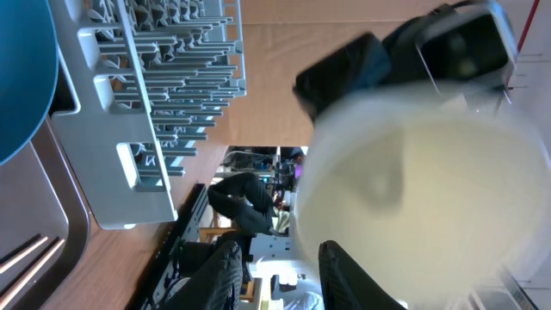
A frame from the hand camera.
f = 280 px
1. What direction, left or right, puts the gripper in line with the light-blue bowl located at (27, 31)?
left
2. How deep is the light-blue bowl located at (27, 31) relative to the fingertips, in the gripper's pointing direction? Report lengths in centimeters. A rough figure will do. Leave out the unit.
17
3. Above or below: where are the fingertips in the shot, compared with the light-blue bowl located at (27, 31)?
below
